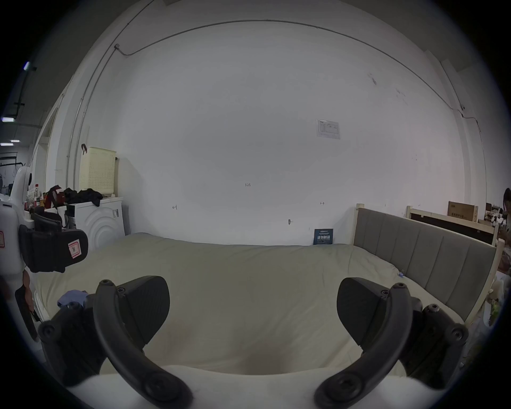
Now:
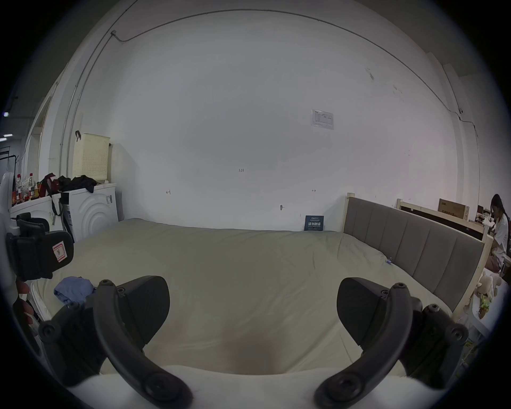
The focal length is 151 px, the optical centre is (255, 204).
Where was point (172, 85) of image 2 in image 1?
[176, 99]
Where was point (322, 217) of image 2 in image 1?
[331, 230]
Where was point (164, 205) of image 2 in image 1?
[170, 220]
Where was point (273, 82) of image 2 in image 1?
[276, 94]
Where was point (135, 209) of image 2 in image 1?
[141, 224]
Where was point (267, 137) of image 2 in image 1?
[273, 150]
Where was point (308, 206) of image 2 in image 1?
[316, 220]
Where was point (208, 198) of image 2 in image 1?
[215, 213]
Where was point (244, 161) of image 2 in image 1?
[251, 176]
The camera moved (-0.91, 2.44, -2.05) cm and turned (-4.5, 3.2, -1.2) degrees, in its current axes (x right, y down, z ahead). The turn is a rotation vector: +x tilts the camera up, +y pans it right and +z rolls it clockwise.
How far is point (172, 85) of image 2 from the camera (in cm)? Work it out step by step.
Same point in image 1: (176, 99)
Lens distortion: too large to triangulate
Estimated depth ≈ 98.9 cm
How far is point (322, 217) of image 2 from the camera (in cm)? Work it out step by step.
Same point in image 1: (331, 230)
Lens distortion: too large to triangulate
Estimated depth ≈ 124.9 cm
